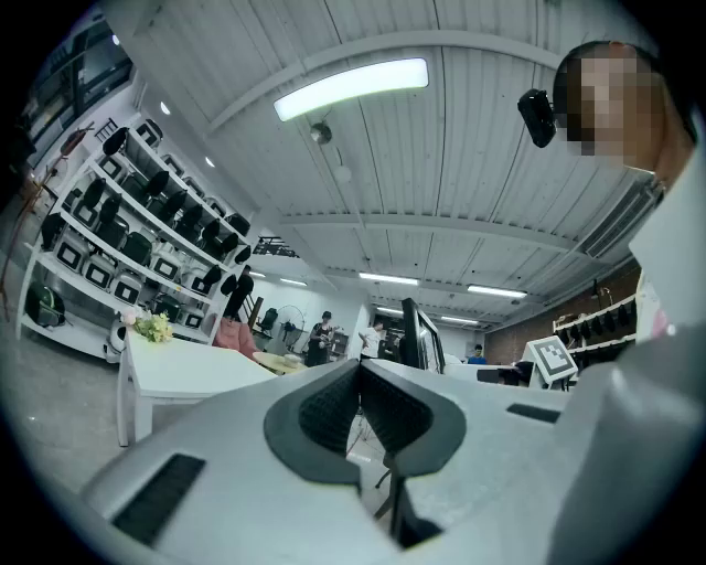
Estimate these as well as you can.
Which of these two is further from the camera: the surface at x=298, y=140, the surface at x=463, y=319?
Between the surface at x=298, y=140 and the surface at x=463, y=319, the object deeper in the scene is the surface at x=463, y=319.
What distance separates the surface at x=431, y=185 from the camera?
Relative to the camera, the surface at x=431, y=185 sits at a depth of 1.67 m.
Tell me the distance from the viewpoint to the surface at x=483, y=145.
The image puts the surface at x=483, y=145 at a depth of 1.04 m.
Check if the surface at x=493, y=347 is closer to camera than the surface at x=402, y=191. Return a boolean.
False
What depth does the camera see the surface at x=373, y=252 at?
The distance between the camera and the surface at x=373, y=252 comes out to 3.30 m.
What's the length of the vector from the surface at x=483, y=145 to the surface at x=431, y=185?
The distance separating the surface at x=483, y=145 and the surface at x=431, y=185 is roughly 0.71 m.
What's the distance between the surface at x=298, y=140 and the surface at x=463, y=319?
The surface at x=298, y=140 and the surface at x=463, y=319 sit about 5.98 m from each other.
